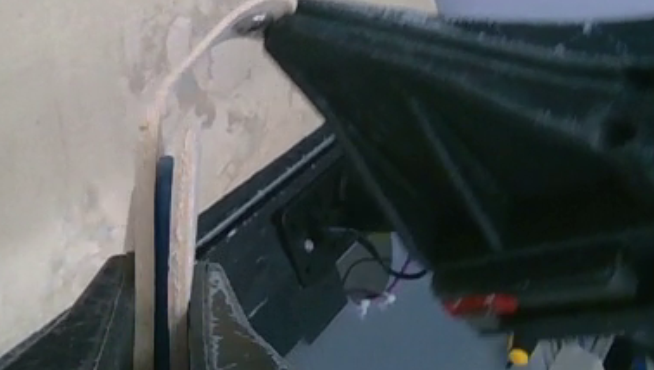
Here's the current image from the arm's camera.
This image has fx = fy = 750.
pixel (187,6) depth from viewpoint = 20.5 inches
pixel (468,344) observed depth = 33.4 inches
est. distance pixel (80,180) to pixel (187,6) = 6.2 inches
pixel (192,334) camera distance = 4.0 inches
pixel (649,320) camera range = 7.5 inches
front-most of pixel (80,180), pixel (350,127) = pixel (350,127)
